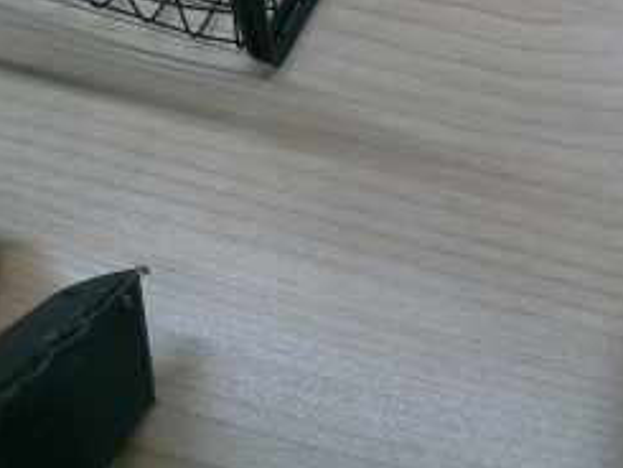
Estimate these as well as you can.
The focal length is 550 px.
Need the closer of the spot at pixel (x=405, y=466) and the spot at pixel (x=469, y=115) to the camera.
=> Pretty sure it's the spot at pixel (x=405, y=466).
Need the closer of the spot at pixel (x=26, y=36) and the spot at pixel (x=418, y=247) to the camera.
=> Pretty sure it's the spot at pixel (x=418, y=247).
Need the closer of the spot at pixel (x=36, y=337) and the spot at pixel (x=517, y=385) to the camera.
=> Pretty sure it's the spot at pixel (x=36, y=337).
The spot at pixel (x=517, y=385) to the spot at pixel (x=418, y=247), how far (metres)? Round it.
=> Roughly 0.03 meters in a straight line.
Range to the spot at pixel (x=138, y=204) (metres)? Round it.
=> Roughly 0.12 meters from the viewpoint.
